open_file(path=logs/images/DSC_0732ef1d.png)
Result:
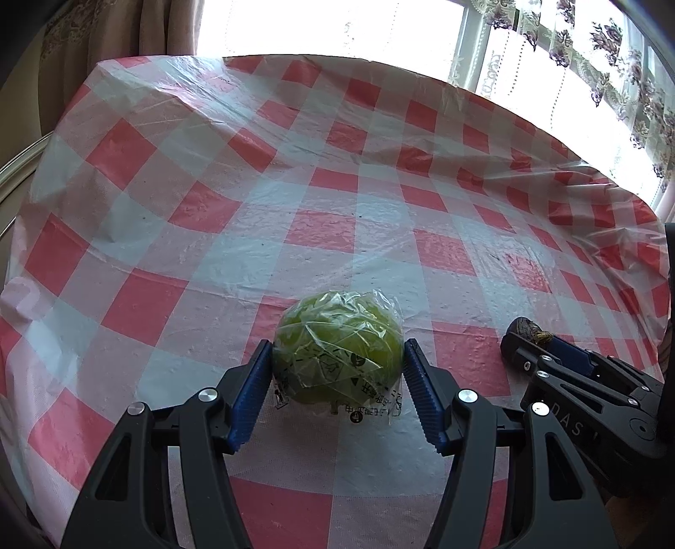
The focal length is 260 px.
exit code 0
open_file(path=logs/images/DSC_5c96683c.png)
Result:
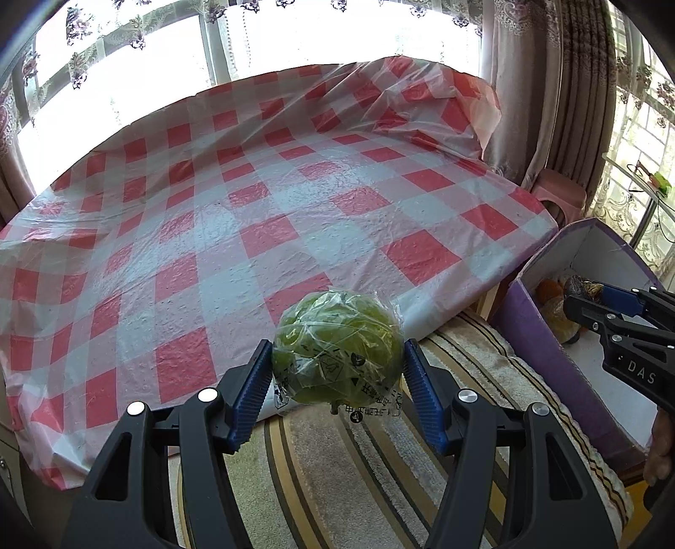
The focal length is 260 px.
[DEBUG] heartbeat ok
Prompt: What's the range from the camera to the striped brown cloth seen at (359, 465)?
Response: 4in

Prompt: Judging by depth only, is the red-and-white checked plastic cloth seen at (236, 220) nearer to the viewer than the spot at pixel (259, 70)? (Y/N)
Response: Y

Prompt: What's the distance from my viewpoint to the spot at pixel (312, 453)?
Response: 5in

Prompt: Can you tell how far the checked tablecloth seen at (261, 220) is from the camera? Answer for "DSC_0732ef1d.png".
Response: 9in

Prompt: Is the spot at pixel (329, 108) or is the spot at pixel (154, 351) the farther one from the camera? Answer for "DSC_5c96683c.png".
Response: the spot at pixel (329, 108)

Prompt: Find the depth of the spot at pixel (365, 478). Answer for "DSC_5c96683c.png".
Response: 4in

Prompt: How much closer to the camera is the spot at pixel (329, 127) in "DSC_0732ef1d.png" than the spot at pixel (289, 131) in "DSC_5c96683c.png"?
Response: 6in

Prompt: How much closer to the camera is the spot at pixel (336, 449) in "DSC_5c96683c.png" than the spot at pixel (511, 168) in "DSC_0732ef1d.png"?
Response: 11in

